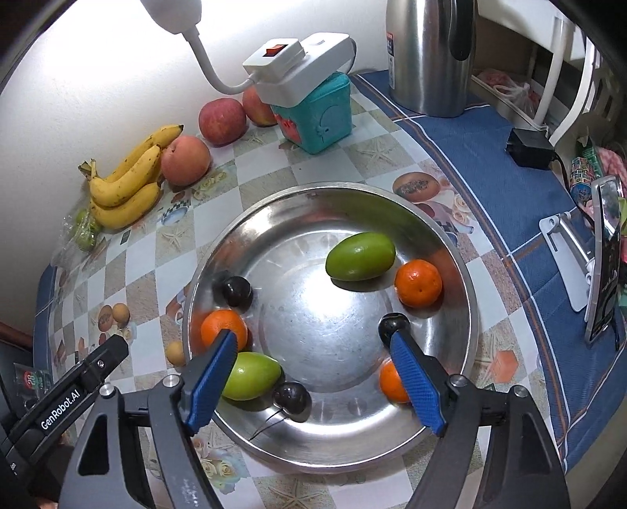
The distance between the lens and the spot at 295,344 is nineteen centimetres.
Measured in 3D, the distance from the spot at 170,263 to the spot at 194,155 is fourteen centimetres.
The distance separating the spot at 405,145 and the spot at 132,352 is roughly forty-two centimetres.
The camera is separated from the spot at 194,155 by twenty-six centimetres.
